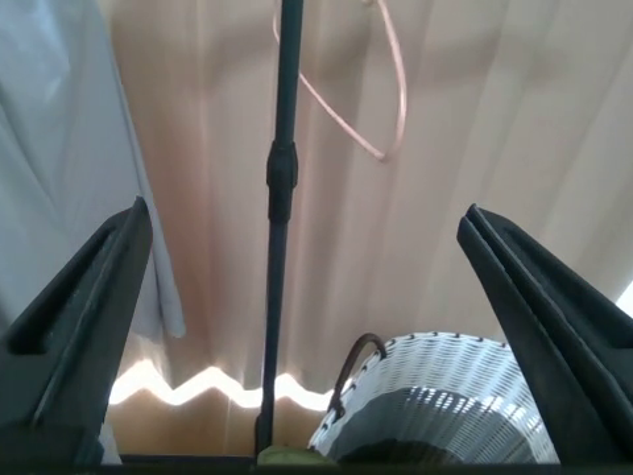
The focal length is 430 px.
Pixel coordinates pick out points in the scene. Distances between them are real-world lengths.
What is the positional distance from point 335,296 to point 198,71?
583mm

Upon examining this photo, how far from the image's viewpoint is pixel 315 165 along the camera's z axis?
2.653 feet

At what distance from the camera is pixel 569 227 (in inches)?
34.49

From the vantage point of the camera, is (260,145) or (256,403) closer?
(260,145)

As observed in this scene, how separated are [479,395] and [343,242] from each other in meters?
0.40

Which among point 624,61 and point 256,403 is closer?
point 624,61

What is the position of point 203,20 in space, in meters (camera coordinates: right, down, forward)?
(-0.169, -0.327, 0.633)

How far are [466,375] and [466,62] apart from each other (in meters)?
0.56

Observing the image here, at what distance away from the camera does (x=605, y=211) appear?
0.84 m

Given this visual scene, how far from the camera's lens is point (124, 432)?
971 millimetres

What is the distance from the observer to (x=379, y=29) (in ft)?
2.22

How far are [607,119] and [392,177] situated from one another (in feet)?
1.17

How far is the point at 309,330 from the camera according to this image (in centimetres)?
108.8

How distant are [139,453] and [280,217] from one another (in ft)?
2.35

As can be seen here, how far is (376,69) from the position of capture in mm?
714

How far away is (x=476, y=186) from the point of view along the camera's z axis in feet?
2.84

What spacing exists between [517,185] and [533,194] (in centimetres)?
3.7

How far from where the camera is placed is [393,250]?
0.96 meters

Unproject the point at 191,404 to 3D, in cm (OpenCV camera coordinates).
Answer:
(-31.1, 41.7, 105.2)

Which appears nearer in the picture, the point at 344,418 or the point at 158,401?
the point at 344,418

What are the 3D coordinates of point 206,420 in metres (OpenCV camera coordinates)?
(-0.269, 0.446, 1.031)
